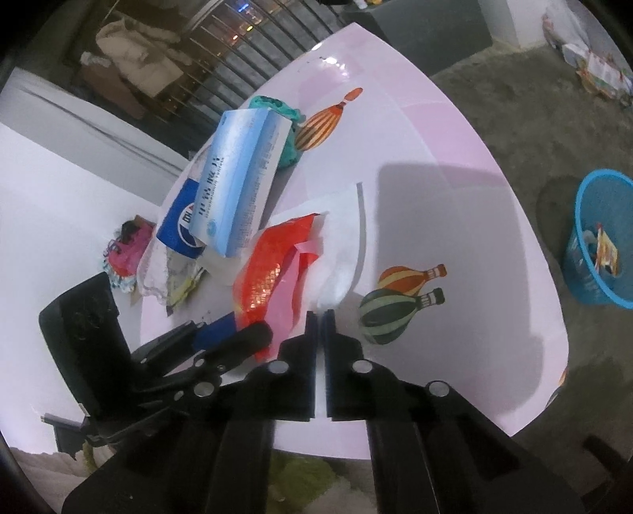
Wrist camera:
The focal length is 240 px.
**how far apart pixel (271, 369) and the wrapper at (273, 257)
Report lengths in m.**
That's roughly 0.085 meters.

**Please report the distance between the lens and pixel (489, 244). Report lengths in m.**
Depth: 0.112 meters.

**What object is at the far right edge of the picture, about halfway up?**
A blue plastic basket

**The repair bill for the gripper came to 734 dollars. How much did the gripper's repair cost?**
734 dollars

**In this picture, how far from the camera is the spot at (344, 237)? Report lengths in m.**
I'd say 0.160 meters.

**Tell me the distance from the viewpoint to the wrapper at (273, 257). Report lengths in m.**
Estimated at 0.152 meters.

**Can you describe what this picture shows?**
A black gripper reaches over a pale table decorated with hot-air balloons, where a blue and white box and some colourful packaging are piled, with a blue basket on the grey floor nearby.

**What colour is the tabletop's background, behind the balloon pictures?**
Pale pink and white

